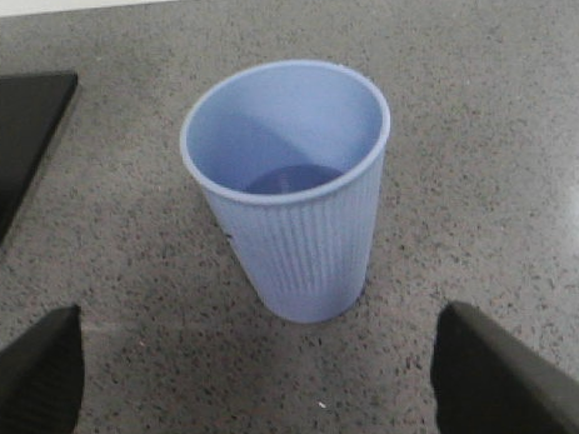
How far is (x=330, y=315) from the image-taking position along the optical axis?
0.298 meters

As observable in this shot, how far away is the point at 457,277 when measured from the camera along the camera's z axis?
0.309 m

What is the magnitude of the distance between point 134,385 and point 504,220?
0.671 feet

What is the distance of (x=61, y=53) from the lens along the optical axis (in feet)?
1.608

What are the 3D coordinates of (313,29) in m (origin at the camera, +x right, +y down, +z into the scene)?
(0.018, -0.144, 0.465)

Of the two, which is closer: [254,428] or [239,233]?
[239,233]

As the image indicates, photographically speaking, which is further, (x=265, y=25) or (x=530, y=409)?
(x=265, y=25)

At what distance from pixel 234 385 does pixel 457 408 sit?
0.192m

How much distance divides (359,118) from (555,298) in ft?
0.422

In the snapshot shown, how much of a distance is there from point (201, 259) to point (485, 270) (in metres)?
0.147

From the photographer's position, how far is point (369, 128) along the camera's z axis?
0.828ft

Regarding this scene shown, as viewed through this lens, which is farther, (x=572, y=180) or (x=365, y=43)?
(x=365, y=43)

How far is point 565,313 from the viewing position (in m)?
0.290

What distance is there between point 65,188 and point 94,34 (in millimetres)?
178

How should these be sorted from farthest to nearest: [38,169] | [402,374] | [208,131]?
[38,169], [402,374], [208,131]

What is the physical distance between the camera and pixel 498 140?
1.200 feet

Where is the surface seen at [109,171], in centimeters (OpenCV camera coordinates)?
(-11.7, -2.9, 39.2)

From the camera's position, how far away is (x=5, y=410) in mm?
81

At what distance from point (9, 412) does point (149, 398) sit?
0.216 metres

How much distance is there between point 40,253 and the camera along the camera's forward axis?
0.354 metres

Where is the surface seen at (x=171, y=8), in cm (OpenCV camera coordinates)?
(-10.0, -17.8, 51.2)

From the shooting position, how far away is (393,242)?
328 mm

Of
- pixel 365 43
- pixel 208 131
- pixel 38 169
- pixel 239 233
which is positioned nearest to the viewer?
pixel 239 233
